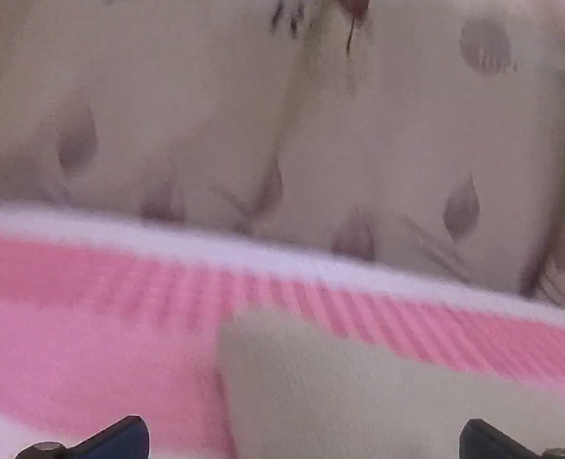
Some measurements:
Point (193, 431) is at a depth of 240 millimeters.
The distance from the camera to point (457, 353) is 418 millimeters.
Checking point (279, 2) against point (494, 357), the farther from the camera turns out to be point (279, 2).
Taking depth into account, point (318, 315) and point (494, 357) are 179 millimeters apart.
